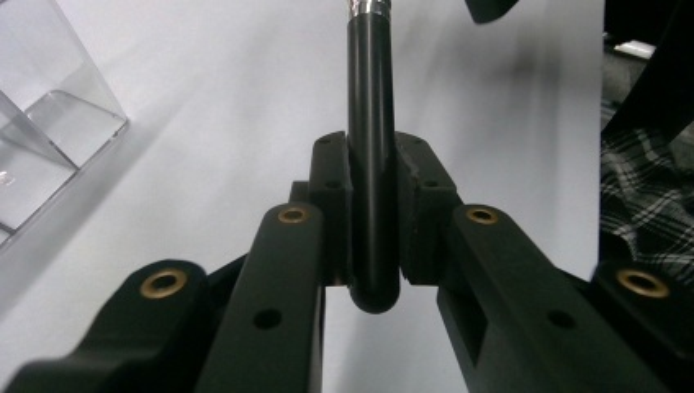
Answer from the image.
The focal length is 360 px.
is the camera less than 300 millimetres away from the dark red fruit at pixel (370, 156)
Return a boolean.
No dark red fruit in this image

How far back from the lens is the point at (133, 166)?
About 201 millimetres

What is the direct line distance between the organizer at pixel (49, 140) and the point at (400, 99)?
About 202 millimetres

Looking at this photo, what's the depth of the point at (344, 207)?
About 87 millimetres

